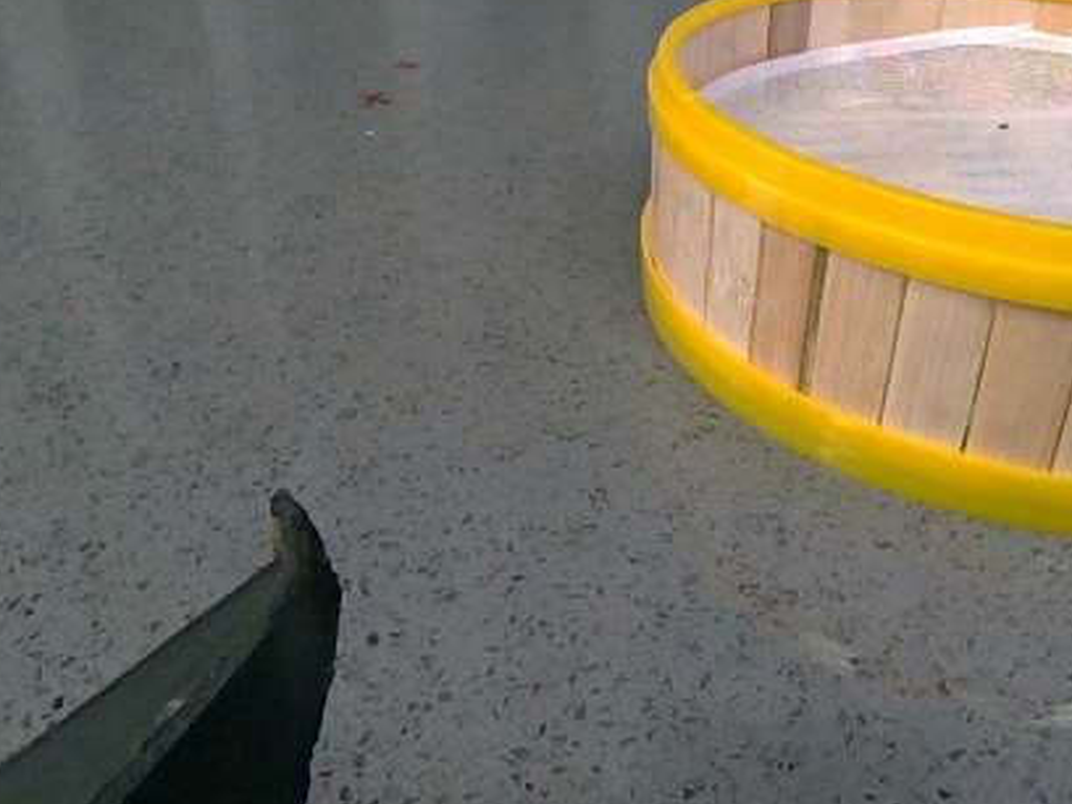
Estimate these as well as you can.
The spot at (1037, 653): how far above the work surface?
It's 0.000 metres up.

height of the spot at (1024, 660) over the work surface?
It's 0.000 metres up.

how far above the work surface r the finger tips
I'd estimate 0.071 metres.

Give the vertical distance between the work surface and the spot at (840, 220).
Its height is 0.058 metres.

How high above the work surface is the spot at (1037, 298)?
Its height is 0.053 metres.

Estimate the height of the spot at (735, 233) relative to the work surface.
It's 0.045 metres up.

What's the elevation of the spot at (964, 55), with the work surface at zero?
Its height is 0.041 metres.

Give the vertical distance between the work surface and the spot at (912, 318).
Its height is 0.042 metres.

